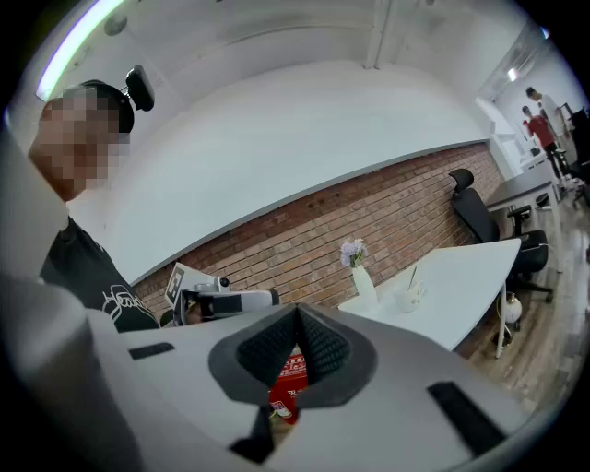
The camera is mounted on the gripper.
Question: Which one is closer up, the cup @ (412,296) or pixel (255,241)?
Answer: the cup @ (412,296)

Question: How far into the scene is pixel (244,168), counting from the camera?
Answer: around 81.9 centimetres

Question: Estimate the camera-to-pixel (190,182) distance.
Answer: around 84.7 centimetres

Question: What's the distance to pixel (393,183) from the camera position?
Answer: around 86.8 centimetres

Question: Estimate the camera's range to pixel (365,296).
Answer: around 56.2 centimetres

